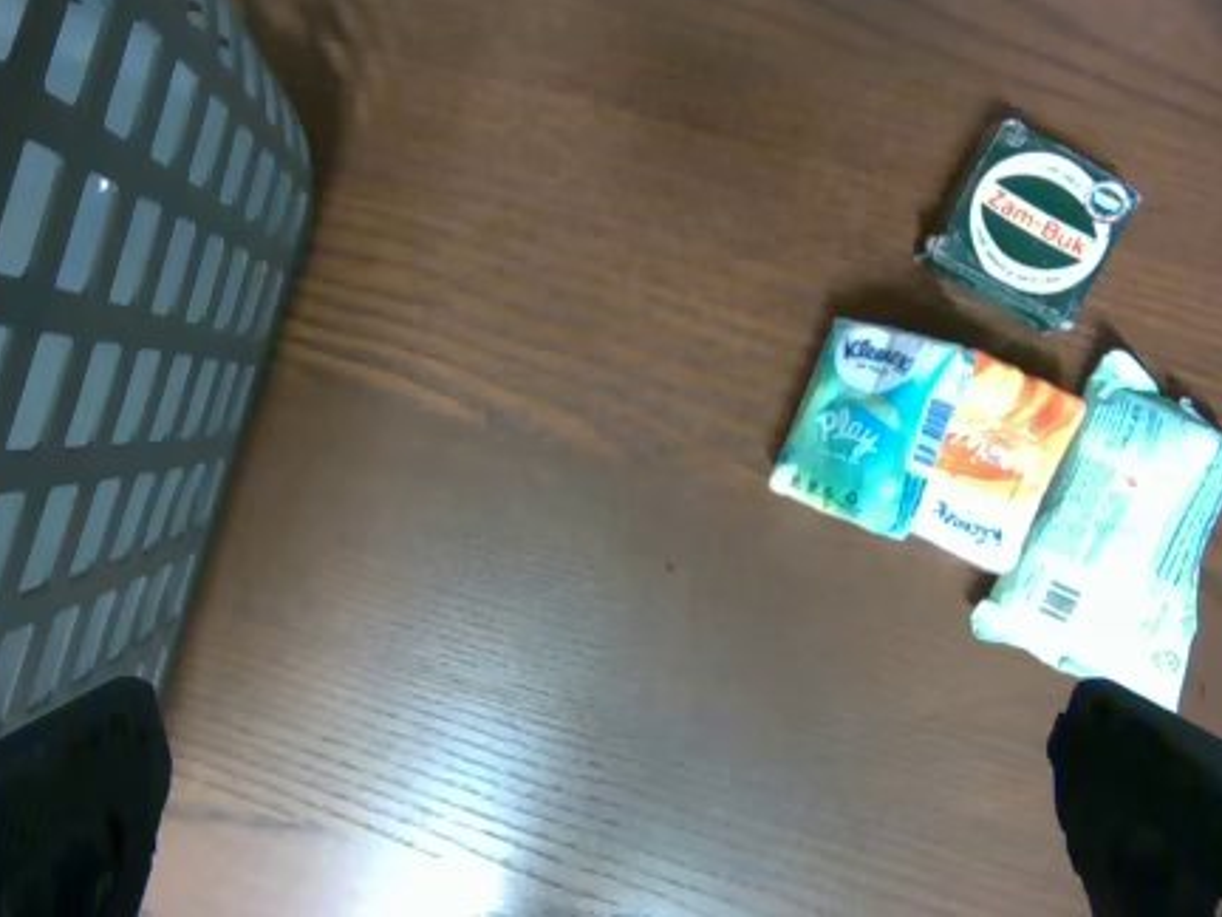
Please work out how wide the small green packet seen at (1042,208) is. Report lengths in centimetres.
6.3 cm
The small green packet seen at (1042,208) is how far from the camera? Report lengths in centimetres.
35.8 cm
